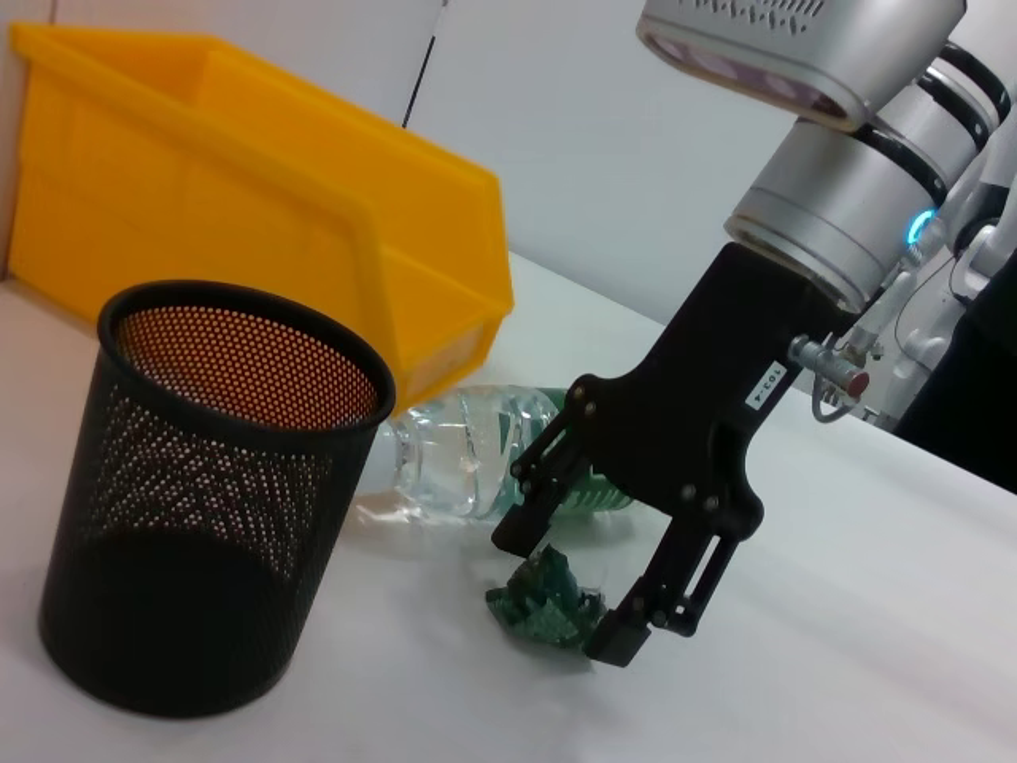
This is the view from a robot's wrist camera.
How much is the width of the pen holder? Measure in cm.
7.6 cm

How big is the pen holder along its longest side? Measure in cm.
13.1 cm

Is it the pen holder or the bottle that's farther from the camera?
The bottle

